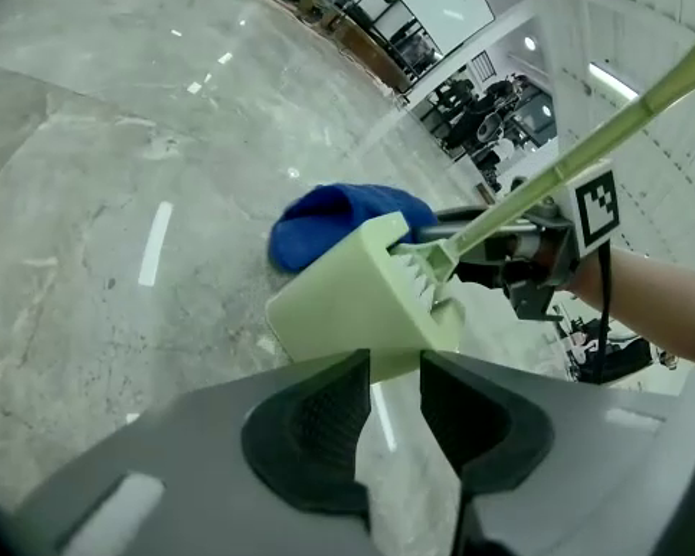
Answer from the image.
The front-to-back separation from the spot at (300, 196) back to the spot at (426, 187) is 0.431 m.
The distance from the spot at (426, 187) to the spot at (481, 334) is 0.529 m.
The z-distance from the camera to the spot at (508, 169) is 4.886 m.
